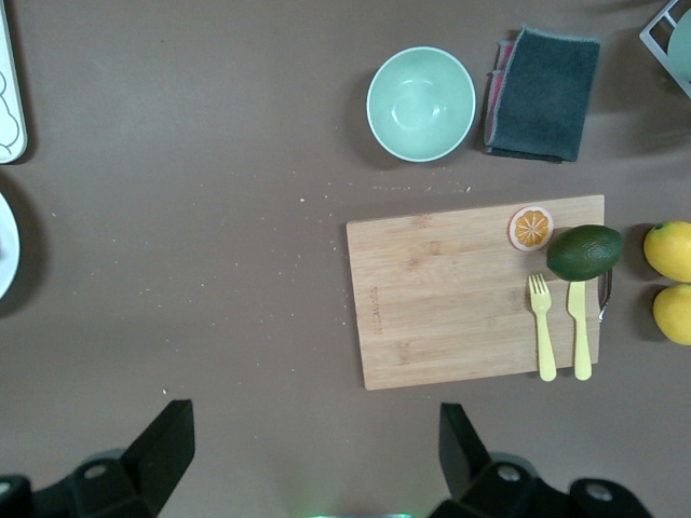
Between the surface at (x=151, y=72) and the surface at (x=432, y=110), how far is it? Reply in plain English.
Roughly 33.7 centimetres.
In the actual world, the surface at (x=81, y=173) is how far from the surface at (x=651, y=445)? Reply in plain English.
Around 88.8 centimetres, point to point.
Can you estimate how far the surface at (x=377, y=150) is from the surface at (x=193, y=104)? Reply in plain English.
Looks like 23.0 centimetres.
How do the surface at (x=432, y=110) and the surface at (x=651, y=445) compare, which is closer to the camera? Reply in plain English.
The surface at (x=432, y=110) is in front.
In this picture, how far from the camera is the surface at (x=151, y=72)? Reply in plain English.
49.4 centimetres from the camera.
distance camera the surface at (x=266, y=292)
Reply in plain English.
Depth: 56.0 centimetres.
